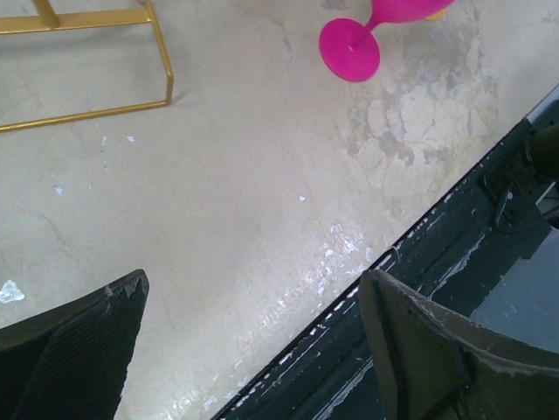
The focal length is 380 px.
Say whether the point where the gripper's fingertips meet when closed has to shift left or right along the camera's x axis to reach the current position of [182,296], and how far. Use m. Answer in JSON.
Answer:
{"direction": "left", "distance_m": 0.076}

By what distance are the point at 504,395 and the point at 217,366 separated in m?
0.292

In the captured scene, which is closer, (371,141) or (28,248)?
(28,248)

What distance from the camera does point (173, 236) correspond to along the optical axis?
0.324 metres

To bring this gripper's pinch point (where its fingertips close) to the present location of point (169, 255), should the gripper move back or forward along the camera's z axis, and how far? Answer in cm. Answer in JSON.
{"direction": "forward", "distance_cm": 17.3}

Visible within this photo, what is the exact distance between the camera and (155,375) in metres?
0.303

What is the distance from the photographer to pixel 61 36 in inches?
12.62

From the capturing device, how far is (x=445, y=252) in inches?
16.00

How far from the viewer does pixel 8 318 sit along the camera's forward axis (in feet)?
0.911

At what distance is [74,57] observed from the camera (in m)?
0.321

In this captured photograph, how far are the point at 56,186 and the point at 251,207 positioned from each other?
162mm

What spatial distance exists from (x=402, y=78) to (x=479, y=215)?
0.181 metres

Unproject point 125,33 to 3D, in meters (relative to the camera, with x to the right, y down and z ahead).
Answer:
(-0.139, -0.159, 0.338)

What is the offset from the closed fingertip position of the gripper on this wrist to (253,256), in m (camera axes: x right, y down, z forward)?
(-0.016, 0.016, 0.196)

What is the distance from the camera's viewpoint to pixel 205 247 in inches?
13.05

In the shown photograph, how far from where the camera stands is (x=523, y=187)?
0.446 metres

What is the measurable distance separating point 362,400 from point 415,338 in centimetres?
28.8

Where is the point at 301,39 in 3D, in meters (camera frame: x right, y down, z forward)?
(0.023, -0.179, 0.395)

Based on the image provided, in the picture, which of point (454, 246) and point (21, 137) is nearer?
point (21, 137)

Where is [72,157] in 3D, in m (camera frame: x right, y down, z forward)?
(-0.171, -0.043, 0.309)

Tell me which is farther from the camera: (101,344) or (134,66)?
(134,66)

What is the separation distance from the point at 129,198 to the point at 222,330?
0.138 meters

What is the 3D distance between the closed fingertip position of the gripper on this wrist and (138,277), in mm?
46

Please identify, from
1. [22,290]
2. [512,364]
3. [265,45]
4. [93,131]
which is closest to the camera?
[512,364]

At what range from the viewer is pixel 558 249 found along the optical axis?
45.5cm

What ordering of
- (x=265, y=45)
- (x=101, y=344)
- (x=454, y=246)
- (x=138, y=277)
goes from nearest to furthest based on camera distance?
1. (x=101, y=344)
2. (x=138, y=277)
3. (x=265, y=45)
4. (x=454, y=246)

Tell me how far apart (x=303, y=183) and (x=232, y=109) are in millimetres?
98
